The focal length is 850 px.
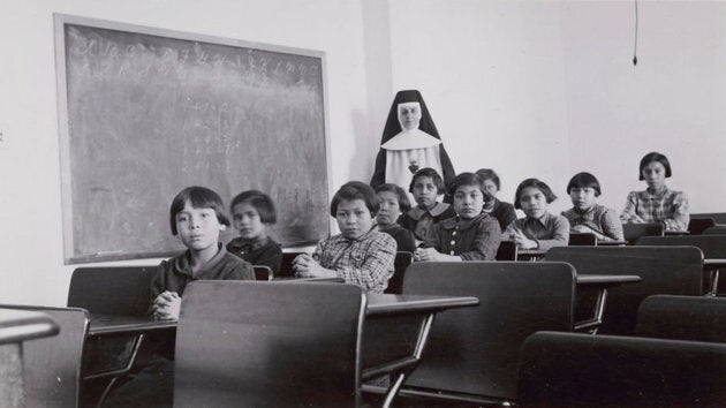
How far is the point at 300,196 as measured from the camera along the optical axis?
5.67m

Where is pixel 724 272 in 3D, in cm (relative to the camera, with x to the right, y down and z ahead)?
(147, 28, 346)

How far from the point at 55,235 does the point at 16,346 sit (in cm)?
383

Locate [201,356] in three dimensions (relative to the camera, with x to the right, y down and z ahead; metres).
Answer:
(-0.29, 0.27, 1.51)

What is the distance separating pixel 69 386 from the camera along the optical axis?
59.2 inches

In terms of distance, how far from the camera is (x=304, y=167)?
225 inches

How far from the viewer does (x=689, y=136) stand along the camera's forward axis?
7.73 metres

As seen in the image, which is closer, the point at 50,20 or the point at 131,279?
the point at 131,279

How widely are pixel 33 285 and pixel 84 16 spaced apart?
1.42m

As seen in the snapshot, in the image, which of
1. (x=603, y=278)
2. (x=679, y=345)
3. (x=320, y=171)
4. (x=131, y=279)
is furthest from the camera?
(x=320, y=171)

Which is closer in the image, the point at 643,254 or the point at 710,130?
the point at 643,254

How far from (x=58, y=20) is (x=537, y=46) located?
4861mm

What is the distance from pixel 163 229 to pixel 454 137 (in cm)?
286

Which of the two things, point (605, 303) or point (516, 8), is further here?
point (516, 8)

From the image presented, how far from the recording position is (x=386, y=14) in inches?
245

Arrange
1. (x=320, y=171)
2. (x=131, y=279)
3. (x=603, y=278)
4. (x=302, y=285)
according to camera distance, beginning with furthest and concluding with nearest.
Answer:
1. (x=320, y=171)
2. (x=131, y=279)
3. (x=603, y=278)
4. (x=302, y=285)

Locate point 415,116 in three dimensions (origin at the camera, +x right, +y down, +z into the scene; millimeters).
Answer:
(369, -612, 5965)

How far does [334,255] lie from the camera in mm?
3604

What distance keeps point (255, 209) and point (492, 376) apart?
2.76m

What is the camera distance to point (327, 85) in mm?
5941

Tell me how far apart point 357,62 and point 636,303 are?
4.03 meters

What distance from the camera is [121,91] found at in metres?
4.62

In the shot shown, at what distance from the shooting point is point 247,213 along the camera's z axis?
4.57 m
